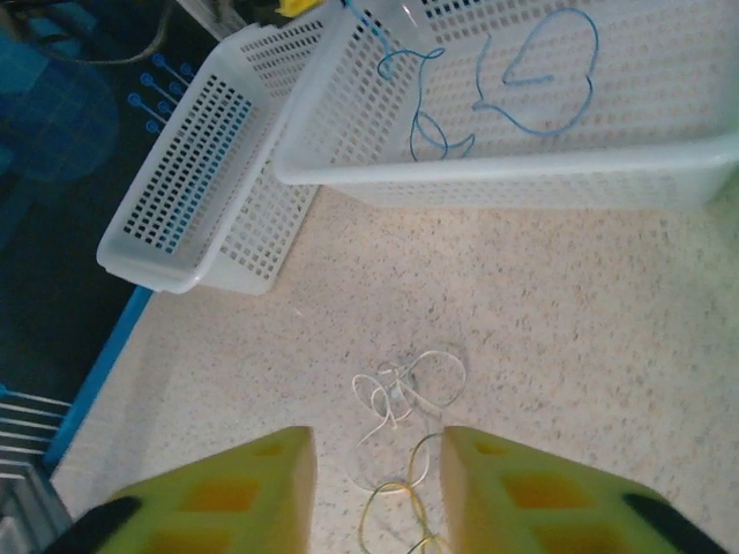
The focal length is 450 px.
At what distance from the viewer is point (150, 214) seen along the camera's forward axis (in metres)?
0.588

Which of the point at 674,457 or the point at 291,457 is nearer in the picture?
the point at 291,457

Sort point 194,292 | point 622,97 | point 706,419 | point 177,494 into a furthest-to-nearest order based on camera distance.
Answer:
1. point 194,292
2. point 622,97
3. point 706,419
4. point 177,494

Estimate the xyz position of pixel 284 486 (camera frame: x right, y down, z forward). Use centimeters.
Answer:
(-1.3, 3.1, 6.8)

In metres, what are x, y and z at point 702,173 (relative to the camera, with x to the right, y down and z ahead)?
(0.166, -0.054, 0.224)

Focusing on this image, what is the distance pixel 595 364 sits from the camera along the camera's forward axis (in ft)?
0.915

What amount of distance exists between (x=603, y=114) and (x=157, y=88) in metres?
0.633

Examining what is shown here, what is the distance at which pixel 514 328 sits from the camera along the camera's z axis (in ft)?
1.045

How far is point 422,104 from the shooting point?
467mm

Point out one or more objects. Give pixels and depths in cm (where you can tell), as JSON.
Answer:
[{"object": "yellow-tan cable", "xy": [413, 496]}, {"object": "pale white cable", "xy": [408, 382]}, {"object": "table", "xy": [579, 346], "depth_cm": 28.9}]

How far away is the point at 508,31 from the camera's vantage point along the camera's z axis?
16.95 inches

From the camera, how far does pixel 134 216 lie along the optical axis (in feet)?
1.888

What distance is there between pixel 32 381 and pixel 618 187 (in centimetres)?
74.7

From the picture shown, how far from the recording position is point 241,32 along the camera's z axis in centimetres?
58.1

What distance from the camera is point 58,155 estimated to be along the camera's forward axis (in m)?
0.607

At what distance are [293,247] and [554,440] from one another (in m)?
0.331

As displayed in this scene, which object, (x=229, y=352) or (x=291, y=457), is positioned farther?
(x=229, y=352)

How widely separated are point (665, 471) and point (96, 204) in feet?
2.378
